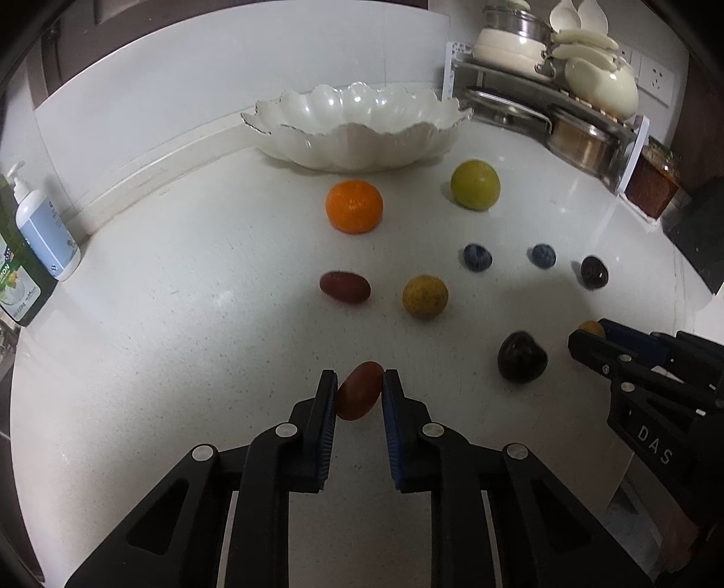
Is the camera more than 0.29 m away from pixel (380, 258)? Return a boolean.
False
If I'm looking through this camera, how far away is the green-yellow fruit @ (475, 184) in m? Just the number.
0.212
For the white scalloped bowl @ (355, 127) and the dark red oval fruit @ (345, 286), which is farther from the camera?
white scalloped bowl
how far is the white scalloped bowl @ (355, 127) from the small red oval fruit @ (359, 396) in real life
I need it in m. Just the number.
0.203
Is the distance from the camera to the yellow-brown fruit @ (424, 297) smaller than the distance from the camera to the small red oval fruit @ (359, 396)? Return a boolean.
False
